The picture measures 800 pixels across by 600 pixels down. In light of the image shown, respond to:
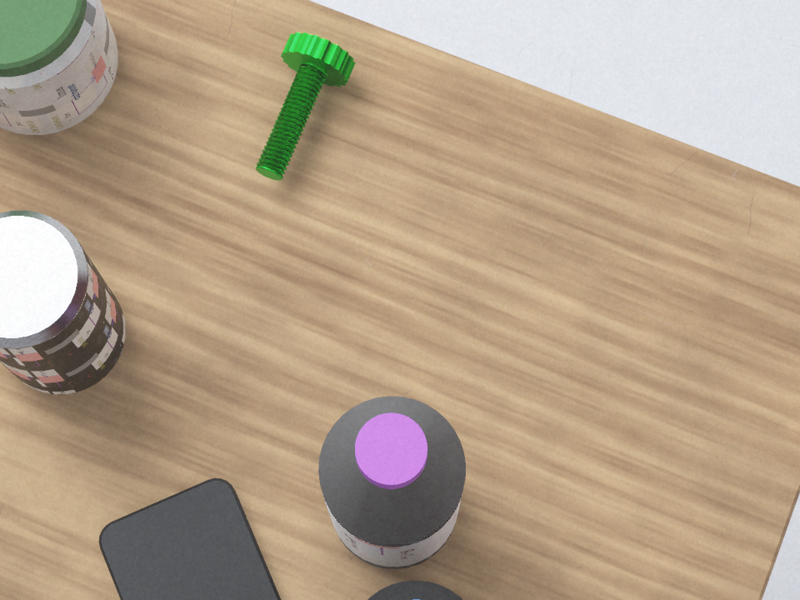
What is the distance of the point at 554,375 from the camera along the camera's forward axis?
0.929 meters

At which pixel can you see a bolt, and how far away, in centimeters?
(302, 96), 93.9 centimeters

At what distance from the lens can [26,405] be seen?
0.926 metres

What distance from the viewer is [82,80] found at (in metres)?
0.916

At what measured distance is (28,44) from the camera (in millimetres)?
871

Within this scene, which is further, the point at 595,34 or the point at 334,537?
the point at 595,34

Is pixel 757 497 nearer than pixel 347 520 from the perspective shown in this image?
No

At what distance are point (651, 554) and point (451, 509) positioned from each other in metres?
0.168

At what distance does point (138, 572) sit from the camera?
2.943ft

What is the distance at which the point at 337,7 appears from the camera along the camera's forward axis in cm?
179.2

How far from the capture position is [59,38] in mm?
872

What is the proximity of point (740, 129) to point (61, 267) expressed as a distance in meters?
1.075

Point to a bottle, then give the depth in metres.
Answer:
(392, 481), 0.729 metres

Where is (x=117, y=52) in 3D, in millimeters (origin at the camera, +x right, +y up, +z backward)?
(-154, 135, -965)

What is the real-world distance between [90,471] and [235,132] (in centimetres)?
19.8

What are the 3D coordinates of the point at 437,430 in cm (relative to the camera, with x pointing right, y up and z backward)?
(1.7, -5.7, -77.6)

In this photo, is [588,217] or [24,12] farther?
[588,217]

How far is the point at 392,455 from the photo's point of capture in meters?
0.731

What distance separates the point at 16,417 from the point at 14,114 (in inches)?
6.22
